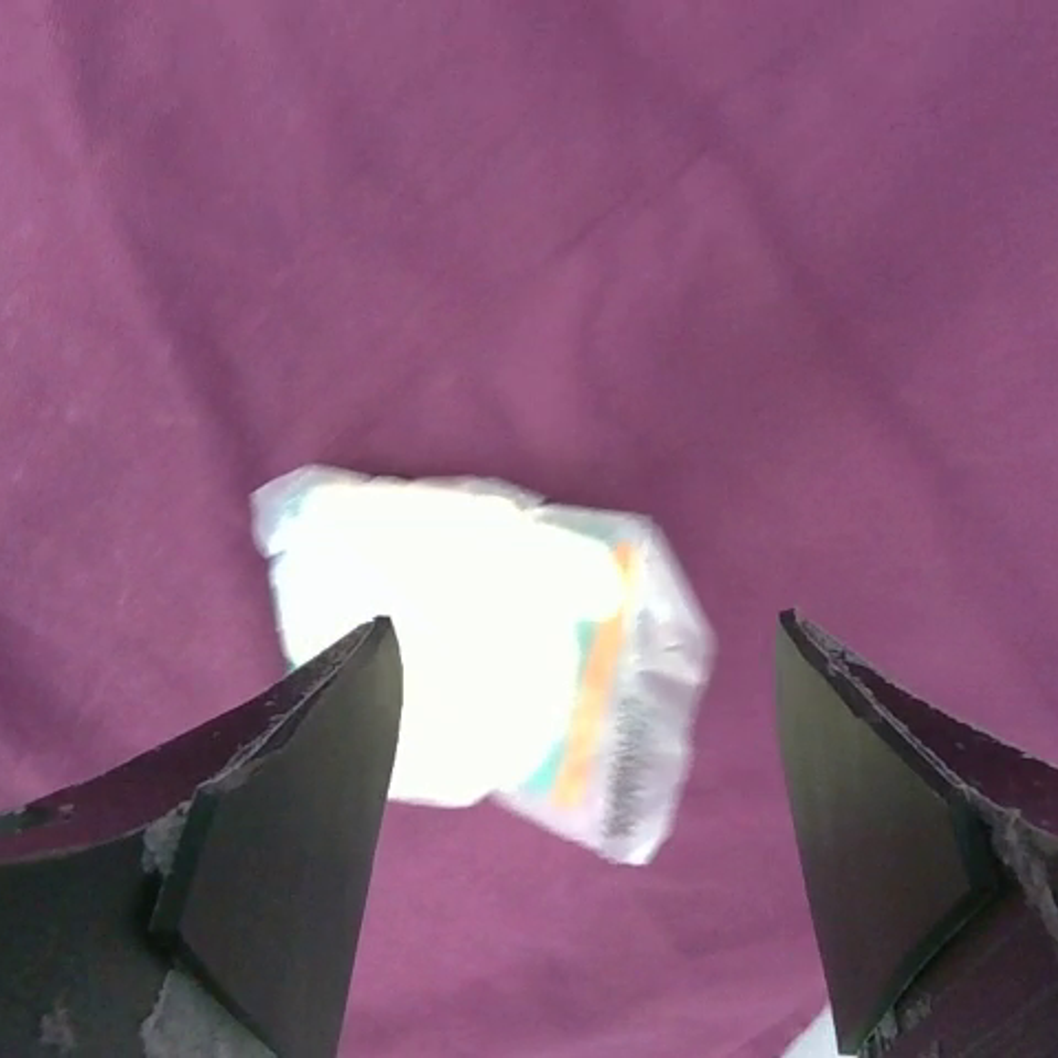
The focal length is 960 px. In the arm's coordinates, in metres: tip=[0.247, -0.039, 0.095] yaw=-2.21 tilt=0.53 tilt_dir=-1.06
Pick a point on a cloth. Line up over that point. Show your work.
Cloth: at (999, 298)
Where the gripper would land: (504, 463)
Error right in the picture ≈ 0.125 m
Error up in the picture ≈ 0.034 m
Picture right, in the arm's axes = (cos(yaw), sin(yaw)) = (cos(-2.21), sin(-2.21)) = (-0.597, -0.803)
Picture up, in the arm's axes = (-sin(yaw), cos(yaw)) = (0.803, -0.597)
Move = error right × picture right + error up × picture up = 0.125 × (-0.597, -0.803) + 0.034 × (0.803, -0.597) = (-0.047, -0.121) m
Goal = tip + move = (0.247, -0.039) + (-0.047, -0.121) = (0.200, -0.160) m
Distance to move = √((-0.047)² + (-0.121)²) = 0.130 m
Lined up to begin with (within 0.02 m)? 0.130 ≥ 0.02, so no
